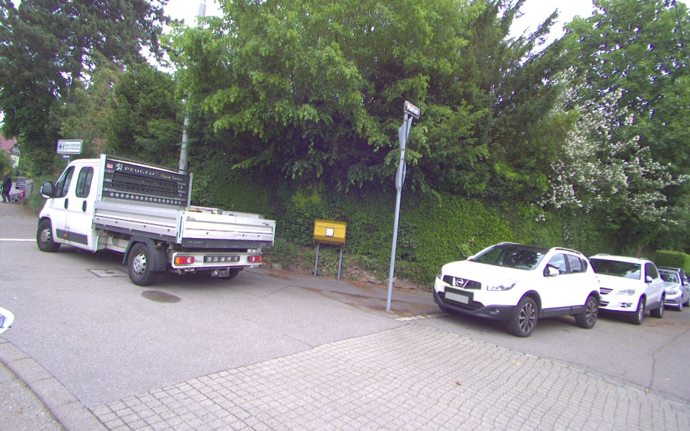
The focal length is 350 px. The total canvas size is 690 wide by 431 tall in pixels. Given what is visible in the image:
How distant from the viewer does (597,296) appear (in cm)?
794

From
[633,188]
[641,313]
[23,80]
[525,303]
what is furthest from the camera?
[23,80]

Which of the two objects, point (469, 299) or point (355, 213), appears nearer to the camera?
point (469, 299)

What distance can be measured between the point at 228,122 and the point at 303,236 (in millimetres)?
3563

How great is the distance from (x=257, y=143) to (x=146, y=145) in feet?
13.5

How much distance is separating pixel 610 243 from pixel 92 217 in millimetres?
16675

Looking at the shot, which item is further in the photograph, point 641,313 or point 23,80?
point 23,80

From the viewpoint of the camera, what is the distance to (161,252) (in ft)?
19.6

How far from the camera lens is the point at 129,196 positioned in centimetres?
754

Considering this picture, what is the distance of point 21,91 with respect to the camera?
1643 centimetres

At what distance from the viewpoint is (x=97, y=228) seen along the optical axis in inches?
275

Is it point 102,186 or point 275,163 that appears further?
point 275,163

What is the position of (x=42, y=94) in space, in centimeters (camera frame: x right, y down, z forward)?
(-1454, -598, 1694)

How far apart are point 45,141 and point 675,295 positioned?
90.8 feet

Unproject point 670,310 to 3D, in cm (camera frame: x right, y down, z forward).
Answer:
(1162, 294, 1274)

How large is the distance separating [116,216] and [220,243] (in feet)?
6.99

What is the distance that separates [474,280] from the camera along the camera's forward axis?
6.17 metres

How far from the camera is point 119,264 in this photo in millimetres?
7699

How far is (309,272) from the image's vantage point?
9890 millimetres

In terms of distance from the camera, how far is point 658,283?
1003 centimetres

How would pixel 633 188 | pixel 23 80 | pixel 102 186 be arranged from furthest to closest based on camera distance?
pixel 23 80 → pixel 633 188 → pixel 102 186

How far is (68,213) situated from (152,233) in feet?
10.7

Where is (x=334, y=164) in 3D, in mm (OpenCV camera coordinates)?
(-300, -1475, 8961)
